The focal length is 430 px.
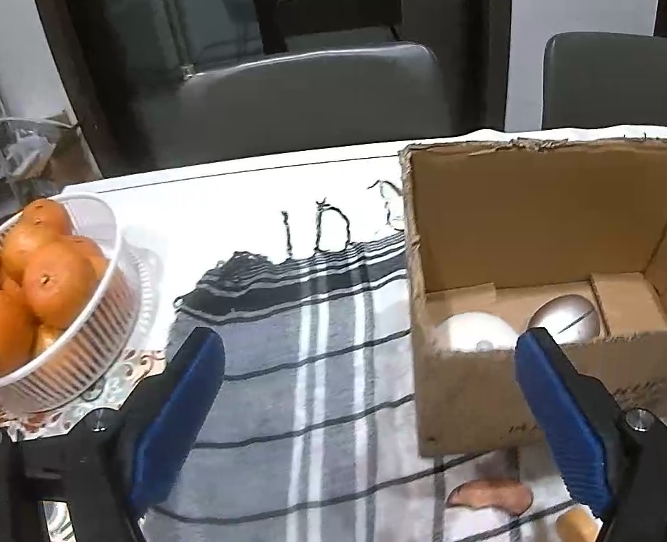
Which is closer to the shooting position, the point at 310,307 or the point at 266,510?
the point at 266,510

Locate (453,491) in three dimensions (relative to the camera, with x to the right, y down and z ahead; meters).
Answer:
(0.073, 0.143, 0.243)

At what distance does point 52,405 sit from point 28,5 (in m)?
1.452

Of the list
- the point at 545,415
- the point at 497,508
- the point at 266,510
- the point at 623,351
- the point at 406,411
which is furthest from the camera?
the point at 406,411

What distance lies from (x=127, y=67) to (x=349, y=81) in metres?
1.229

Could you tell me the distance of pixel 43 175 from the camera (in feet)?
4.145

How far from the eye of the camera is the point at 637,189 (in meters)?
0.254

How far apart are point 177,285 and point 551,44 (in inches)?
22.94

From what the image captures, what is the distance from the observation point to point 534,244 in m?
0.302

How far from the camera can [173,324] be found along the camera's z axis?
0.363m

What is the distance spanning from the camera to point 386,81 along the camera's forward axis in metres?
0.512

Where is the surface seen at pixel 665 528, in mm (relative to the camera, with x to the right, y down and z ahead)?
(51, 45, 45)

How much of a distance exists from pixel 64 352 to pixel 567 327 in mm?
391

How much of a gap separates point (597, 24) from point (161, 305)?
4.875ft

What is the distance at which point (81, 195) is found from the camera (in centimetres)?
42.6

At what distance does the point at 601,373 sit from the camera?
0.548ft

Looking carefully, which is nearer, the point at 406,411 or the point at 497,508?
the point at 497,508

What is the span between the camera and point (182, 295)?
391mm

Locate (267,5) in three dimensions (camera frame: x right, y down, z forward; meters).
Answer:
(-0.227, -0.826, 1.166)

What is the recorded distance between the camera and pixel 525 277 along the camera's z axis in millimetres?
331

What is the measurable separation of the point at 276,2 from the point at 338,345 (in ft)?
4.028

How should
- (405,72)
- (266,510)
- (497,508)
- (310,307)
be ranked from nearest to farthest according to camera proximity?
(497,508) → (266,510) → (310,307) → (405,72)

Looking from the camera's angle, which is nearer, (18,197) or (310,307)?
(310,307)
